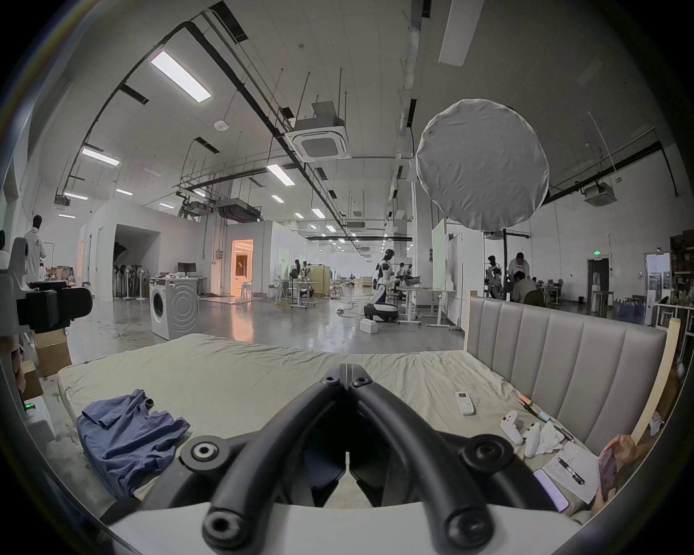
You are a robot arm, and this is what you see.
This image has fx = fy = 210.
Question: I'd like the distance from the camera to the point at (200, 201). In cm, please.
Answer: 626 cm

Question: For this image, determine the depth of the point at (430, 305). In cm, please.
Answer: 554 cm

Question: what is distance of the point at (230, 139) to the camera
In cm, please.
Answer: 483 cm

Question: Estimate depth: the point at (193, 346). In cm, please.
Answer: 101 cm

